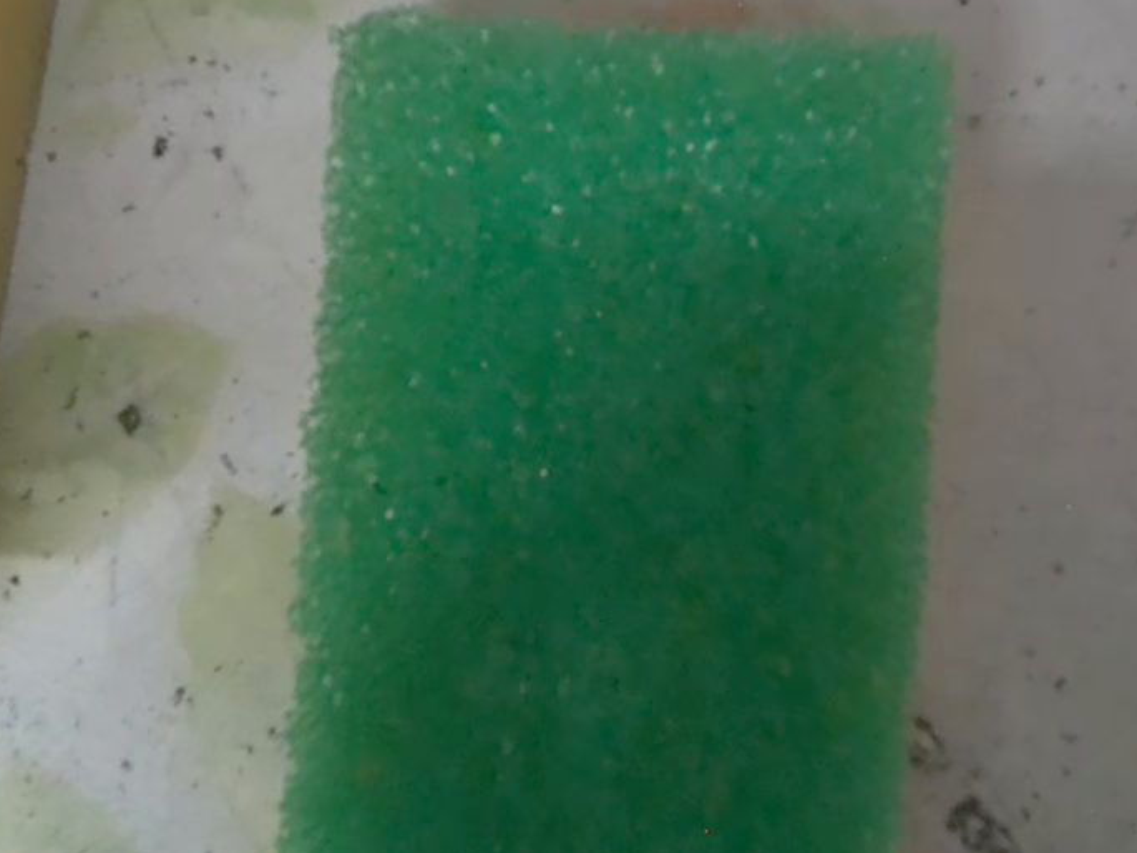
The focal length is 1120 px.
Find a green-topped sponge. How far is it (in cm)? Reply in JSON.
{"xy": [611, 565], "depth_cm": 11.9}
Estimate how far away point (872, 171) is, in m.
0.118
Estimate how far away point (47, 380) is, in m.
0.148
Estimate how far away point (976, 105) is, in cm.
13.8
